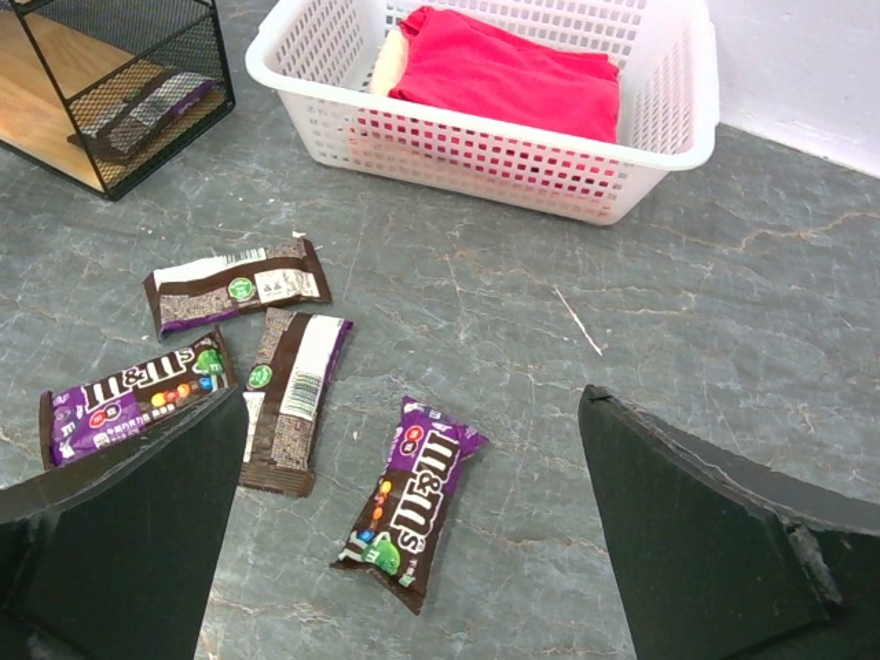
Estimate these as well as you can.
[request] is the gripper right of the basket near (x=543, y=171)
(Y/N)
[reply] N
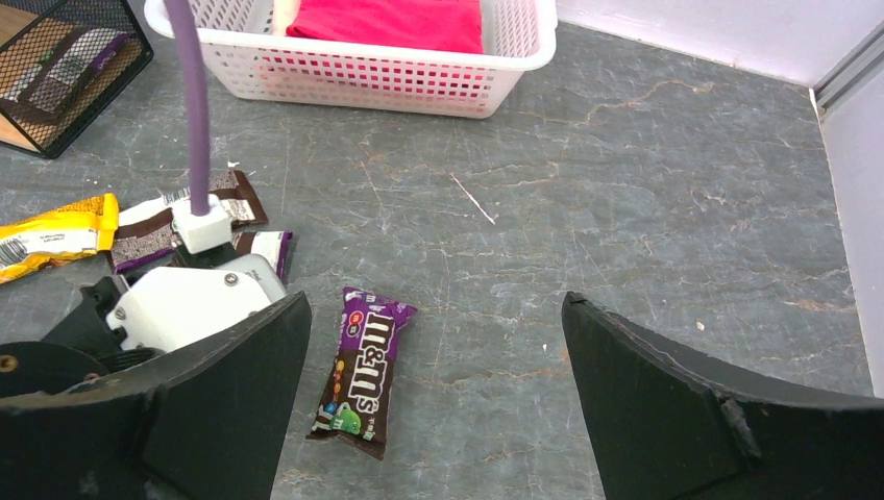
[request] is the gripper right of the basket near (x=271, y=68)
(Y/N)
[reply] Y
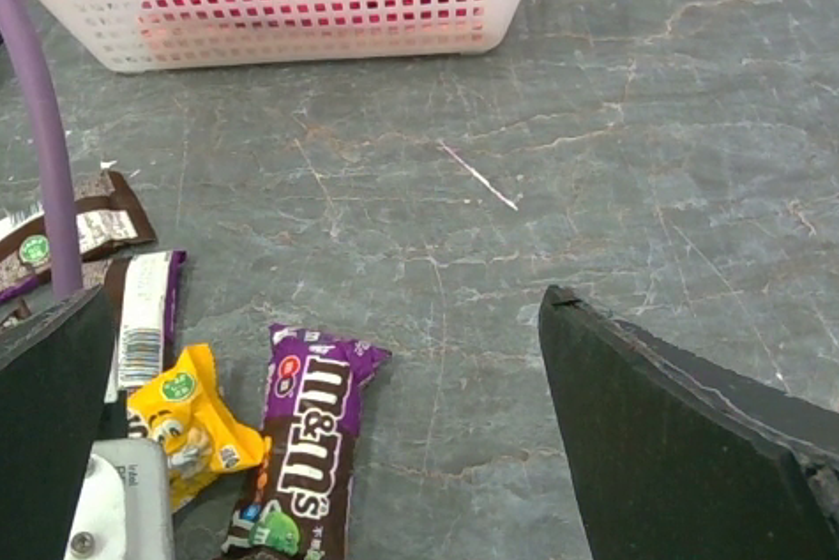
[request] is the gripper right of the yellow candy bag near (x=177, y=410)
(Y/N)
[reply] Y
